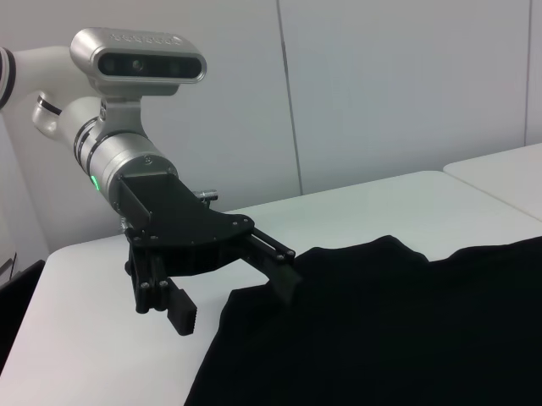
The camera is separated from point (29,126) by 29.4 inches.
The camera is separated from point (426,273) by 20.5 inches.
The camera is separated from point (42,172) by 30.7 inches.
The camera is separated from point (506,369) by 15.1 inches.
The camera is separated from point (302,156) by 33.2 inches.
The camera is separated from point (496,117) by 34.1 inches.
